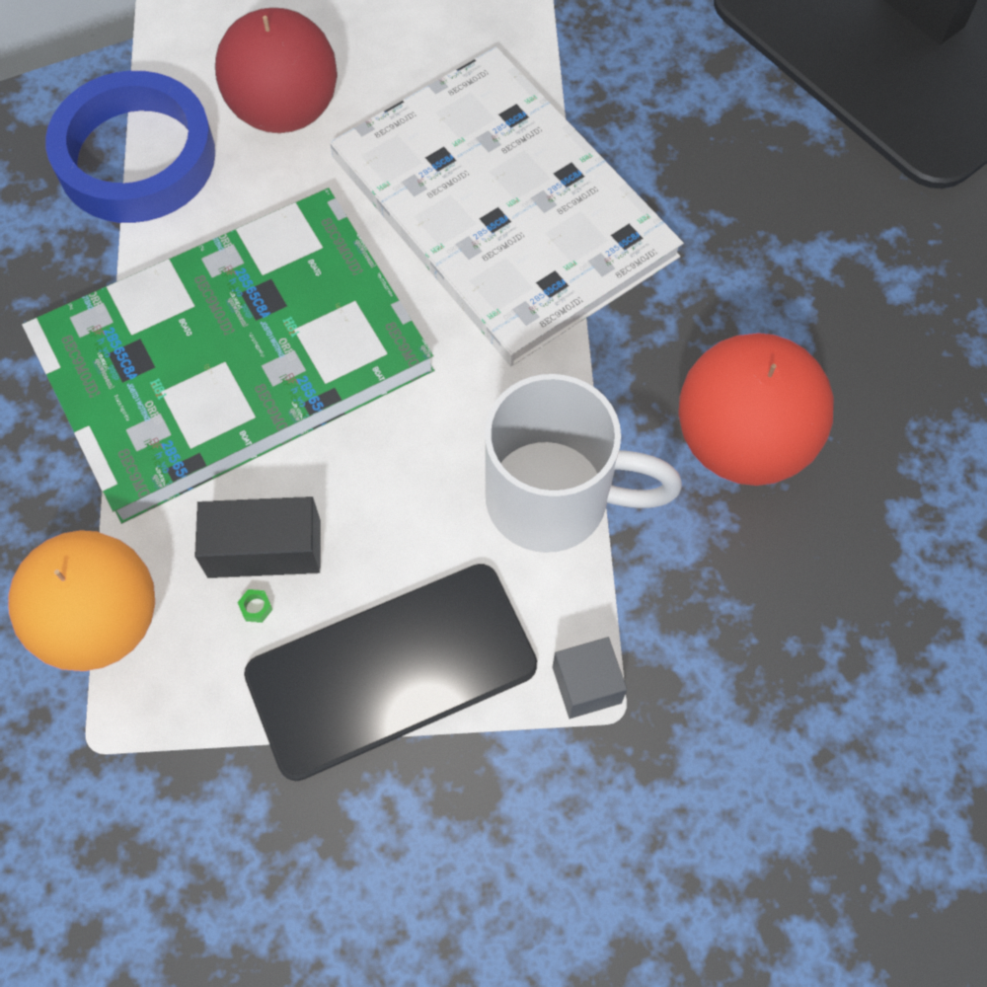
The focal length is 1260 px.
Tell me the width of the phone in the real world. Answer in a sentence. The phone is roughly 7.1 cm across.
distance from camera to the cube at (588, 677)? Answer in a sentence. Seen from the camera, the cube at (588, 677) lies at a depth of 64.7 cm.
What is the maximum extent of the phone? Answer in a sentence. The true length of the phone, not its pixel size, is 14.6 cm.
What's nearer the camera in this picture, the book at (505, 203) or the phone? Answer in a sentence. Between the book at (505, 203) and the phone, the one that comes first in depth is the phone.
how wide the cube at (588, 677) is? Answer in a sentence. Width-wise, the cube at (588, 677) comes in at 3.3 cm.
